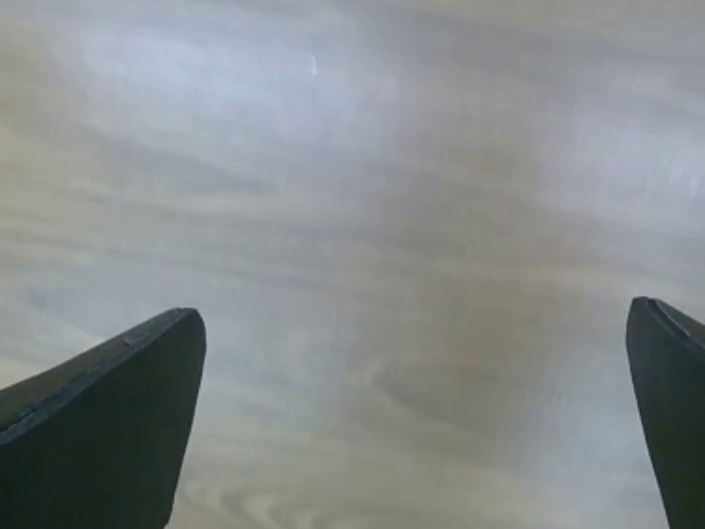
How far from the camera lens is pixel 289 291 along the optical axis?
0.314 metres

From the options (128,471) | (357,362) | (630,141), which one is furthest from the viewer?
(357,362)

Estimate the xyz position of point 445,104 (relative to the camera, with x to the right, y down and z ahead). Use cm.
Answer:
(3.7, -6.3, 28.8)

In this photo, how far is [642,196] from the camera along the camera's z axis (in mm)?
275

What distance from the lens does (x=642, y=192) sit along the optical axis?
274mm

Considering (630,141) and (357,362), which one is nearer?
(630,141)

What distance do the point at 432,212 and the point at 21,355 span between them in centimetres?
19.5

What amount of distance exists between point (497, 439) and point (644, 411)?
6.66 inches

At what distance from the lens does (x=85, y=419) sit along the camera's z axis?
10.7cm

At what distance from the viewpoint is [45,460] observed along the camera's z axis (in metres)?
0.097

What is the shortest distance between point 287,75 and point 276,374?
0.124 m

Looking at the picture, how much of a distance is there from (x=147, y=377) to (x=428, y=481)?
207 mm

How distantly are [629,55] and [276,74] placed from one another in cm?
14.0

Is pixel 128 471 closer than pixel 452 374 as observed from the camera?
Yes

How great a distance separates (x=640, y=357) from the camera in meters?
0.140

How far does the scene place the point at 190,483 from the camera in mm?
336

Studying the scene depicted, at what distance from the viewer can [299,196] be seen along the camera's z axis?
12.09 inches

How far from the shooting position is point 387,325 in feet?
1.003

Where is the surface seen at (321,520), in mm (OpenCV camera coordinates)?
(-12, 108, 324)

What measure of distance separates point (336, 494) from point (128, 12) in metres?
0.220

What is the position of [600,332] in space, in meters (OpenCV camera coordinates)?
(0.098, 0.027, 0.285)

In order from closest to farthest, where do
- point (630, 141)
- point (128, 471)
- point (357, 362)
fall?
point (128, 471)
point (630, 141)
point (357, 362)

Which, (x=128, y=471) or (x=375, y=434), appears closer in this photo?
(x=128, y=471)
